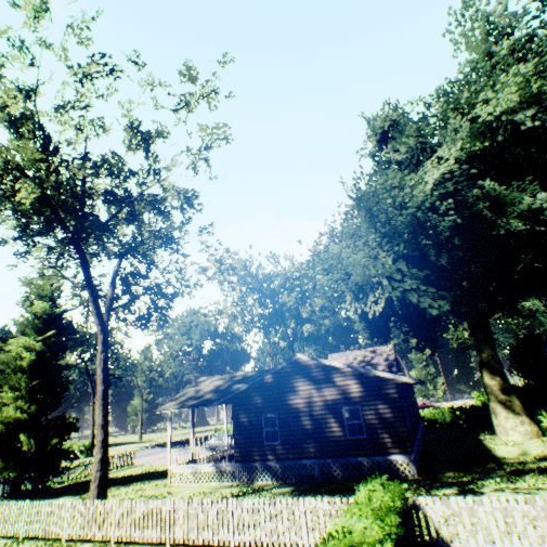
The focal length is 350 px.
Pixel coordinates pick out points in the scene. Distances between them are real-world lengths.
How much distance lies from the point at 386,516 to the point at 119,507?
421 inches

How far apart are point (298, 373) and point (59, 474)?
1821 cm

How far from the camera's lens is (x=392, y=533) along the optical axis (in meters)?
6.96

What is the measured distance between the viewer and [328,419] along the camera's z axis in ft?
67.1

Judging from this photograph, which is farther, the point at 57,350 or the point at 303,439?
the point at 57,350

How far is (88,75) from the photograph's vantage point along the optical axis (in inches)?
581

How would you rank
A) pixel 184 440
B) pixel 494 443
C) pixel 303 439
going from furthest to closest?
pixel 184 440
pixel 494 443
pixel 303 439

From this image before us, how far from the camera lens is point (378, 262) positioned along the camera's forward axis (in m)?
26.3

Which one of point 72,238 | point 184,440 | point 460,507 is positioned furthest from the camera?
point 184,440

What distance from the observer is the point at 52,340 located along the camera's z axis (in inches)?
1026

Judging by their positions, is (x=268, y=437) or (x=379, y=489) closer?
(x=379, y=489)

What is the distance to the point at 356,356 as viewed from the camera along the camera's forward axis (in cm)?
6193

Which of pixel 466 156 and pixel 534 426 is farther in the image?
pixel 534 426

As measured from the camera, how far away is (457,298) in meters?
22.6

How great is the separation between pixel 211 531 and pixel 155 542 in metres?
2.78

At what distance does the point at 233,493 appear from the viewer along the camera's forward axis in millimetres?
19109

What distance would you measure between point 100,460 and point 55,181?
14.2 m

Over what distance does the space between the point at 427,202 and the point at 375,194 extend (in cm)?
304

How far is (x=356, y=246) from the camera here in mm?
27370

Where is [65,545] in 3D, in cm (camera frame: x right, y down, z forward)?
(-793, 1028, 1376)

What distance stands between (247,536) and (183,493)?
10780 millimetres

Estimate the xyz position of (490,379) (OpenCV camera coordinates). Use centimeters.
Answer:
(1521, 734, 2547)

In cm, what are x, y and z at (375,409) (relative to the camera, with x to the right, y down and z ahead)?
(553, 734, 1966)
